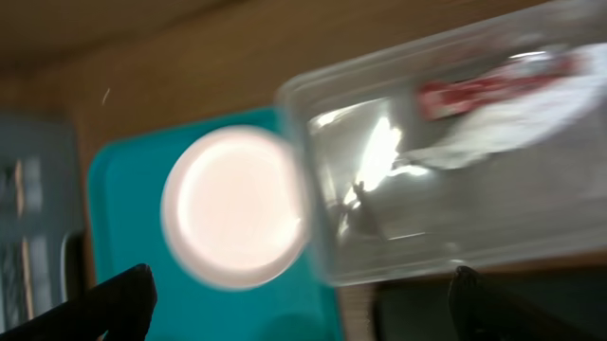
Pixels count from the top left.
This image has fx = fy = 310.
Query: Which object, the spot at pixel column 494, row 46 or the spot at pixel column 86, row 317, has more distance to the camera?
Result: the spot at pixel column 494, row 46
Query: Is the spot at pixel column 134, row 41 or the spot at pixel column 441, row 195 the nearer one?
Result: the spot at pixel column 441, row 195
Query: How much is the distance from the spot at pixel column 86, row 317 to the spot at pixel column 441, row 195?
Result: ~13.0 inches
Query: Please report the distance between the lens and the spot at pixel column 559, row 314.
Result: ~11.9 inches
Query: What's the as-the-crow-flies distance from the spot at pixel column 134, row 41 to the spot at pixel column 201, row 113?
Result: ~5.8 inches
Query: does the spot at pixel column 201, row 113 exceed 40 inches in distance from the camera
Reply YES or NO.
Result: NO
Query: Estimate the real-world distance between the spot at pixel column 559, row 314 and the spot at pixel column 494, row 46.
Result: ~10.7 inches
